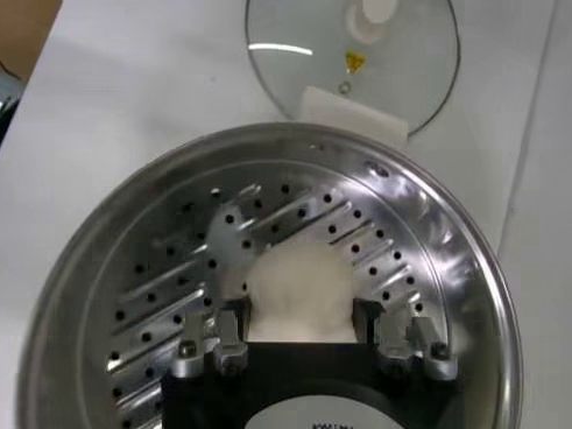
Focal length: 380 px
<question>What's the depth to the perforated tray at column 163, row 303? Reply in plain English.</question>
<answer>0.278 meters or so.</answer>
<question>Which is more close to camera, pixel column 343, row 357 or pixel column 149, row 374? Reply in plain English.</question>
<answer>Pixel column 343, row 357.</answer>
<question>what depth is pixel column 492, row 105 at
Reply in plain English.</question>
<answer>It's 0.517 meters away.</answer>
